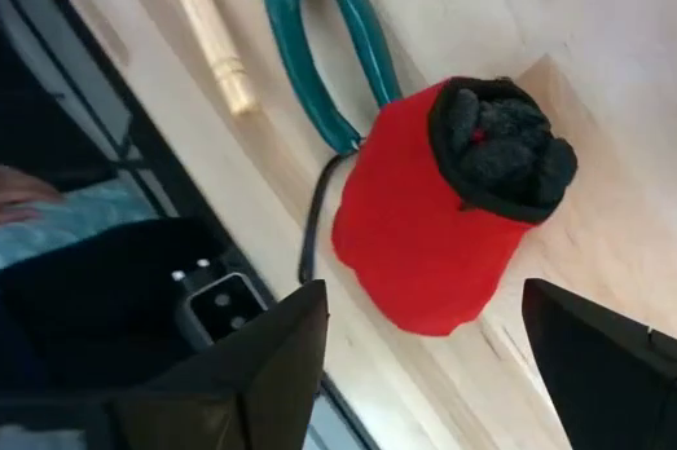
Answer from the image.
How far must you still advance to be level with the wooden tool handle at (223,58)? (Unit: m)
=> 0.129
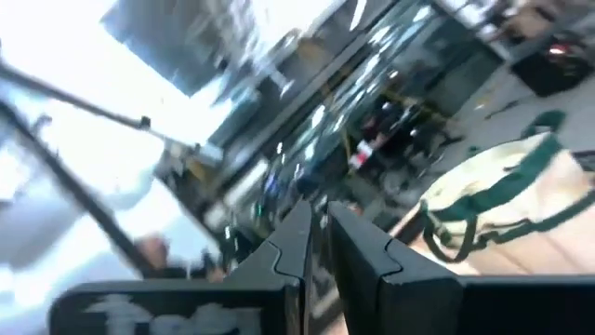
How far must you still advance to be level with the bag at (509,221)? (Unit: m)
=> 0.156
